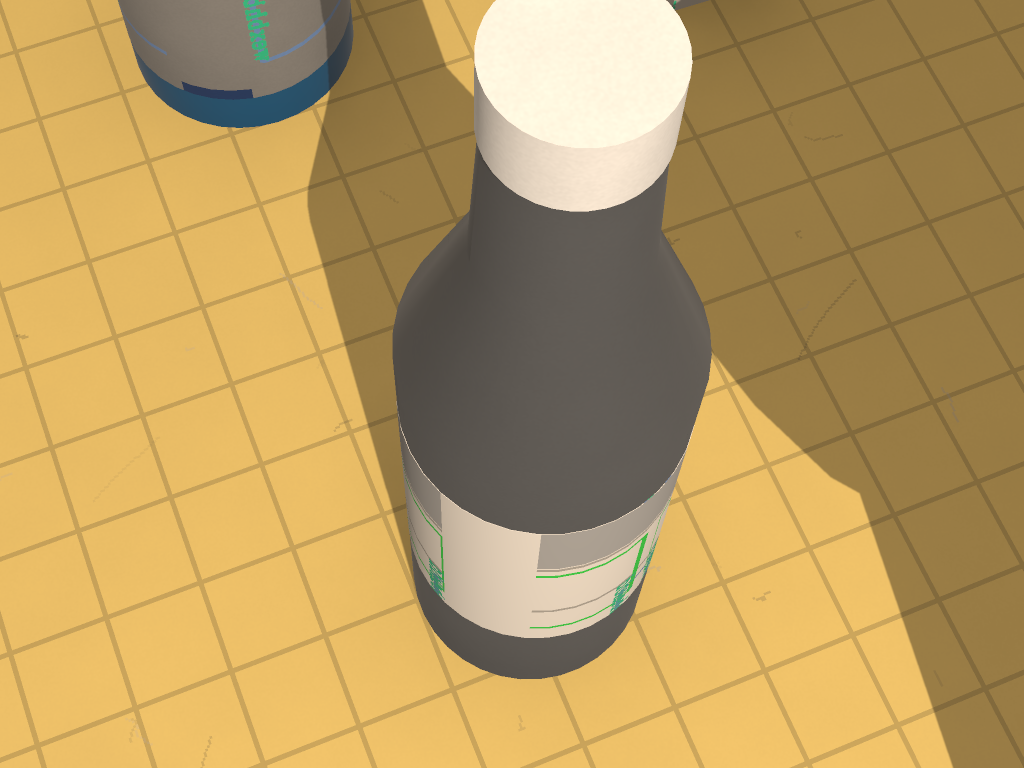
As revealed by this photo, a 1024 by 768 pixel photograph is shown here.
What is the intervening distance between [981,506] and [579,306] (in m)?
0.223

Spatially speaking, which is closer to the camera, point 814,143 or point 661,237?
point 661,237

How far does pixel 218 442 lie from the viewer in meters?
0.455

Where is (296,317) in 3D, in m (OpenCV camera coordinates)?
(-0.060, -0.019, 0.471)

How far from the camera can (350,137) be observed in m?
0.495

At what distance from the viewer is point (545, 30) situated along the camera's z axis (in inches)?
9.19

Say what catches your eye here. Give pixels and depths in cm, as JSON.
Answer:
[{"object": "bottle", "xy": [552, 342], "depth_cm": 27.7}]

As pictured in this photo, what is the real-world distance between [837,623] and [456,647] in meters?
0.099

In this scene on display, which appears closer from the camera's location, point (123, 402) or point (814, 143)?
point (123, 402)

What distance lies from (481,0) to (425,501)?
0.222m

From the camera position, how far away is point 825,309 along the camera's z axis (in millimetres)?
476

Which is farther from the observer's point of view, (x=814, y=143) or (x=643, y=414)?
(x=814, y=143)

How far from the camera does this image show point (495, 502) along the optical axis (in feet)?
1.034

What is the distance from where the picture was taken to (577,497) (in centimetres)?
30.8

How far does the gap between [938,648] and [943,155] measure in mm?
149

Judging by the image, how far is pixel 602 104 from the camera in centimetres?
22.9

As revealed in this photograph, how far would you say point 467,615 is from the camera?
0.393 m

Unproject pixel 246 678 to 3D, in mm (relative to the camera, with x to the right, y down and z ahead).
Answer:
(-67, 75, 430)
